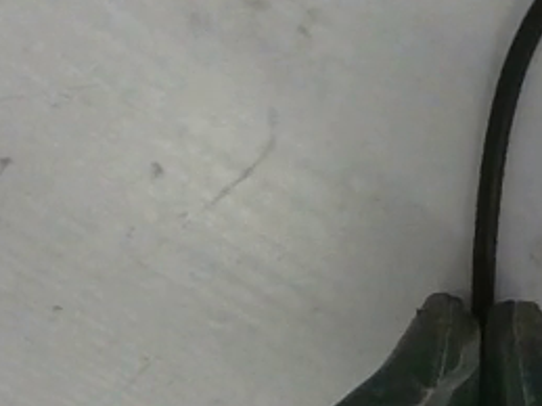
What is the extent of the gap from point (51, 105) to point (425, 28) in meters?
0.059

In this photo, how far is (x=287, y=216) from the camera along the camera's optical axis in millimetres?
149

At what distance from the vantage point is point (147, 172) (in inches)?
5.96

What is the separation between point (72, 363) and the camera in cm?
16.3

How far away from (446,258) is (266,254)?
1.14 inches

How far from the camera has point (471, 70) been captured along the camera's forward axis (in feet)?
0.448

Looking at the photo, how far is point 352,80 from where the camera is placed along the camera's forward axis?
0.141m

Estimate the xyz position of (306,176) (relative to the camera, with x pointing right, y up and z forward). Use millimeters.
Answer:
(6, 4, 146)

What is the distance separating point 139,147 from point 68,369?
41 mm

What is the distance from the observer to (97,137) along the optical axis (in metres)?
0.151

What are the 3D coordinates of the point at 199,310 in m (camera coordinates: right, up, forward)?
(-0.011, -0.018, 0.156)

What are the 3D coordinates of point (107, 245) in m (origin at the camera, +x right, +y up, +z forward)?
(-0.025, -0.007, 0.156)

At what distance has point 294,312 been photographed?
153 mm

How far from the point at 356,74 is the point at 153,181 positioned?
3.6cm

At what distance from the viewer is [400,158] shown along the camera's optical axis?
0.468 feet

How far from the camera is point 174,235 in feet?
0.503
